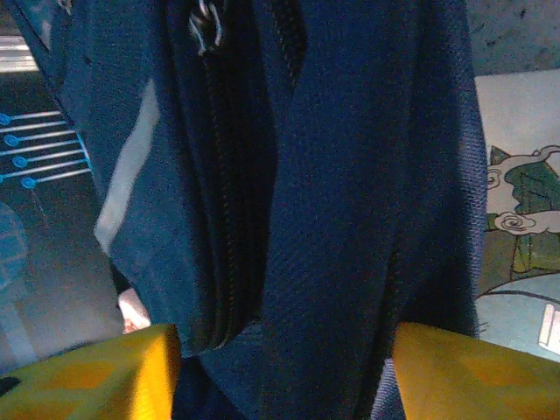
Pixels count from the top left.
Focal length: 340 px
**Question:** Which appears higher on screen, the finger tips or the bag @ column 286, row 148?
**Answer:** the bag @ column 286, row 148

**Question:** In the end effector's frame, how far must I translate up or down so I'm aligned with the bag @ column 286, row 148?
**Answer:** 51 mm up

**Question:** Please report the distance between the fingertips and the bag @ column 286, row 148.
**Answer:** about 52 mm

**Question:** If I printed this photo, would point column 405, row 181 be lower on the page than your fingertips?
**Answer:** no

